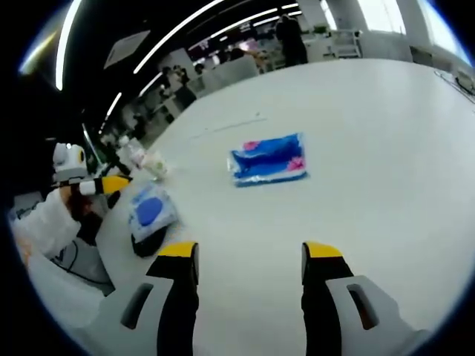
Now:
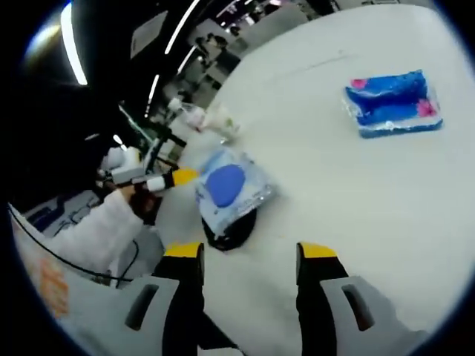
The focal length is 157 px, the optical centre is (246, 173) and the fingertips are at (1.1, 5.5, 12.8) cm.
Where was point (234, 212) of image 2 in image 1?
[150, 229]
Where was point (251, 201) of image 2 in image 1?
[160, 223]
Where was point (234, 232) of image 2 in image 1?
[147, 243]
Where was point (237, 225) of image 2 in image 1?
[150, 238]
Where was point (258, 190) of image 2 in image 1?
[166, 217]
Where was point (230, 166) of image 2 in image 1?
[154, 198]
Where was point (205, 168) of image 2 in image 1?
[138, 197]
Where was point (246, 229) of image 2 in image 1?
[157, 242]
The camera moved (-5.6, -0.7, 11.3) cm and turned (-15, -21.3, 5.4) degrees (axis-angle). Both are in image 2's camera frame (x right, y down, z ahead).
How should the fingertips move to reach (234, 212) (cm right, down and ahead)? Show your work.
In image 1: (150, 229)
Lens distortion: too large to triangulate
Depth: about 19.5 cm
Right of the camera: about -1.5 cm
Down from the camera: about 5.0 cm
From the fingertips = (right, down, depth) - fingertips = (-1.5, 5.0, 19.5) - (1.1, 5.5, 12.8) = (-2.6, -0.5, 6.7) cm
Would the fingertips close on that exact spot? no
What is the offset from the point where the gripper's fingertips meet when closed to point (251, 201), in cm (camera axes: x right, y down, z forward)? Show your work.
In image 1: (160, 223)
Lens distortion: too large to triangulate
Depth: about 19.1 cm
Right of the camera = (x - centre x) * depth / focal length = (251 - 246) * 19.1 / 157 = 0.6 cm
Down from the camera = (y - centre y) * depth / focal length = (201 - 173) * 19.1 / 157 = 3.4 cm
From the fingertips = (right, down, depth) - fingertips = (0.6, 3.4, 19.1) - (1.1, 5.5, 12.8) = (-0.5, -2.1, 6.3) cm
Would the fingertips close on that exact spot? no
